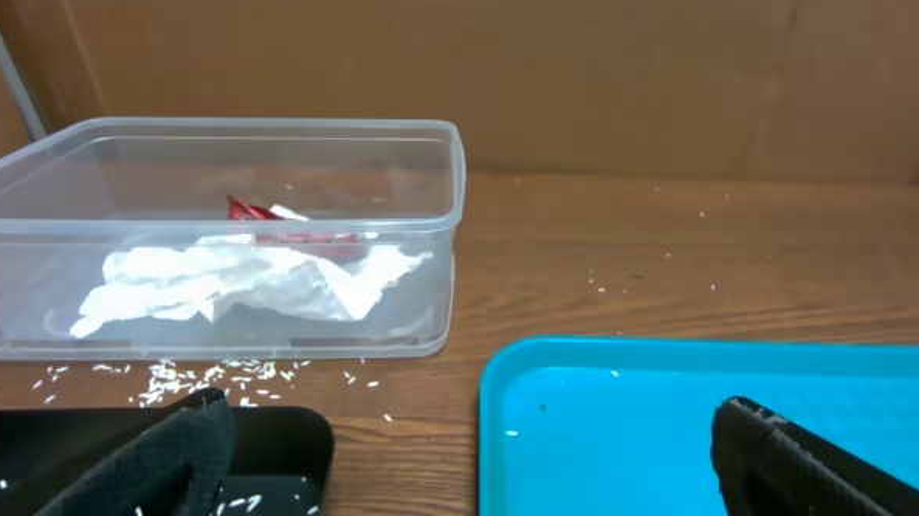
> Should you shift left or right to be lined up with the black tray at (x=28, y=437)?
Left, that's it.
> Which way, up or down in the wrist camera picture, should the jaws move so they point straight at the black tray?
The answer is down.
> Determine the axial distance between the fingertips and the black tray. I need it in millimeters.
I'd say 103 millimeters.
